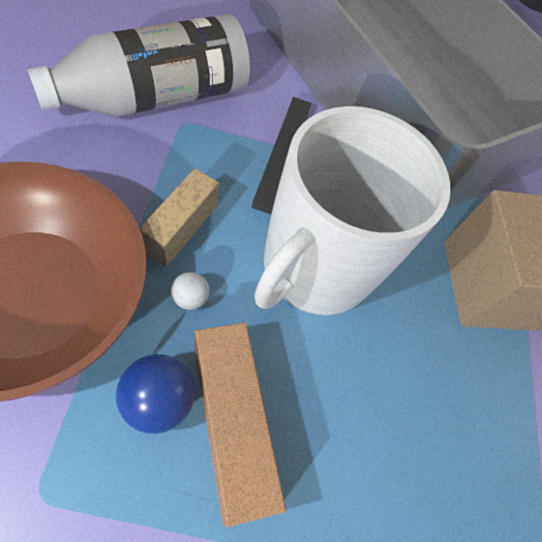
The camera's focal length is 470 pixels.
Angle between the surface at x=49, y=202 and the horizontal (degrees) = 44°
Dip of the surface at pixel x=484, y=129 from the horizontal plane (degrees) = 0°
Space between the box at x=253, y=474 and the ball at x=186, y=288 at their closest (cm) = 2.2 centimeters
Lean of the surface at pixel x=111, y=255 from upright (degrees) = 50°
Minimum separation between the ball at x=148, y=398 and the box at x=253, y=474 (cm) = 0.5 centimeters
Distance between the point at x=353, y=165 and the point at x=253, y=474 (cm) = 20.6 centimeters
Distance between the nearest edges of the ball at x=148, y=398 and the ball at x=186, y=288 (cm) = 3.8 centimeters
